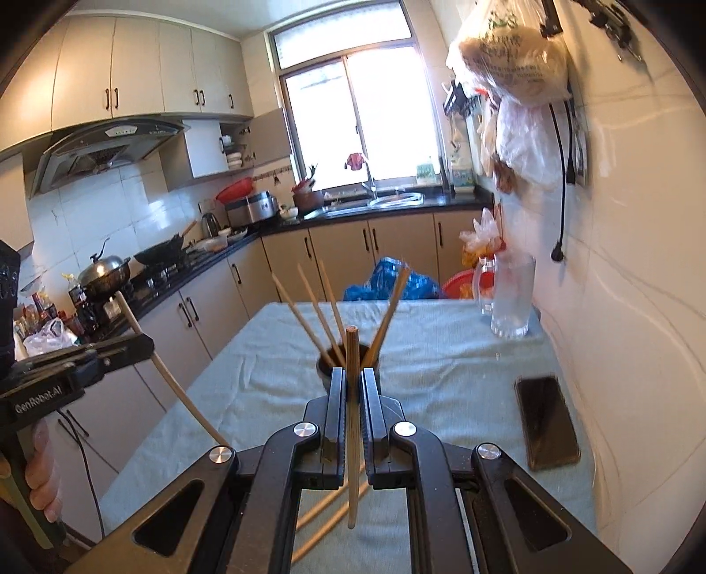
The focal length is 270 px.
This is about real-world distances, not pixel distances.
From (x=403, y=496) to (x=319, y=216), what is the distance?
157.9 cm

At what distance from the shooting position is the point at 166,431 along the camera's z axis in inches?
15.03

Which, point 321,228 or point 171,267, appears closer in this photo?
point 171,267

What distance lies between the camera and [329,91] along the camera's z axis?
1.630m

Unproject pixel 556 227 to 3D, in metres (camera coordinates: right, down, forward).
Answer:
(0.550, -0.206, 0.538)

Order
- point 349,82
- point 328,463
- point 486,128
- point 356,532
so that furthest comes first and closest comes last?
point 349,82 > point 486,128 > point 356,532 > point 328,463

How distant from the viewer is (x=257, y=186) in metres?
2.049

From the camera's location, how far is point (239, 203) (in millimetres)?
1579

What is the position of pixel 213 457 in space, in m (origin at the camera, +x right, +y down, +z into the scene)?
(-0.038, 0.043, 0.061)

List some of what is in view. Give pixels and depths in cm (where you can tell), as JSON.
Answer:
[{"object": "black phone", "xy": [545, 422], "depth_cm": 27.4}, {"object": "glass mug", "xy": [512, 296]}, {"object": "dark holder cup", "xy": [324, 369], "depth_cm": 35.0}]

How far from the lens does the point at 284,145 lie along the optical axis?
72.67 inches

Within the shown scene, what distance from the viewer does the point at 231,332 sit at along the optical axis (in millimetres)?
1428

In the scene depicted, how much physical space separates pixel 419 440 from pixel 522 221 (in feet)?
3.370

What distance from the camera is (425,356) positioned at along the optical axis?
18.40 inches

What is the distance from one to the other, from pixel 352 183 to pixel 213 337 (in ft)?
4.912

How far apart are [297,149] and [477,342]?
6.751 ft

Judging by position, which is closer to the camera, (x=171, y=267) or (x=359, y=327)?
(x=359, y=327)

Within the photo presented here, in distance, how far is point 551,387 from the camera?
316 millimetres
